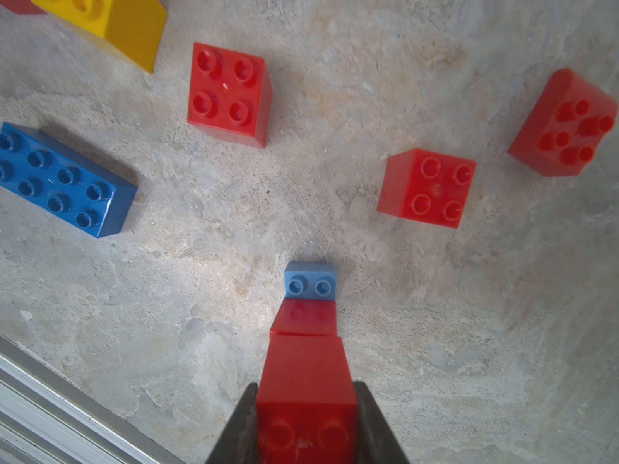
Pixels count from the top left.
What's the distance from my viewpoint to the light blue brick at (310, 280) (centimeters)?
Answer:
15.4 centimeters from the camera.
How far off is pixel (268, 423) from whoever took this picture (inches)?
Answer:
2.9 inches from the camera.
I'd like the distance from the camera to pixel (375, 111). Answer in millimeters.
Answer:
Its depth is about 160 millimeters.
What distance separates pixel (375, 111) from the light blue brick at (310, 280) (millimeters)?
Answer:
I get 102 millimeters.
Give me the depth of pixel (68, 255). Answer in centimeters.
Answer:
I'd say 16.7 centimeters.
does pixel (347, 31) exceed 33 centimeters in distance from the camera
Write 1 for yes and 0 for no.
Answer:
0
